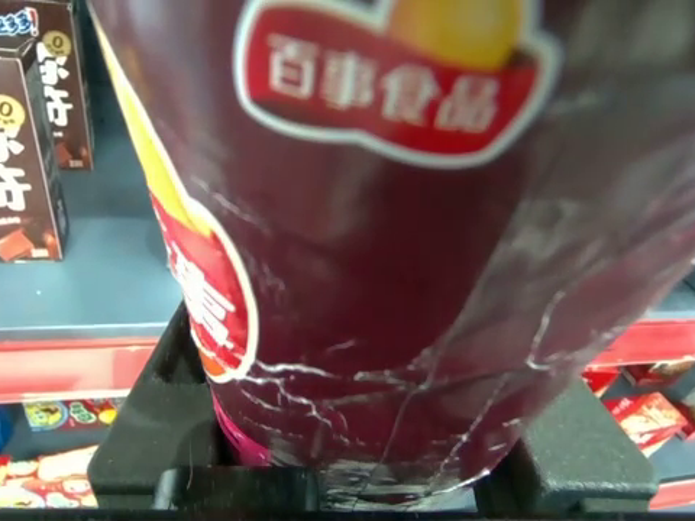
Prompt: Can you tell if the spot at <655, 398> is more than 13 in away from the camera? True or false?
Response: True.

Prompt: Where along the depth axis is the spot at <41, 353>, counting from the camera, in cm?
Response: 28.0 cm.

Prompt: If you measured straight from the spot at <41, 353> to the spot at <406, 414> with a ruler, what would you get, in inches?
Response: 11.8 in.

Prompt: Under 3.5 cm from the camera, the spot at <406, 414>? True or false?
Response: False.

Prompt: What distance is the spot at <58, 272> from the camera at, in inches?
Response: 12.7 in.

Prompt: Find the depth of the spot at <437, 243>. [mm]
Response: 41 mm.

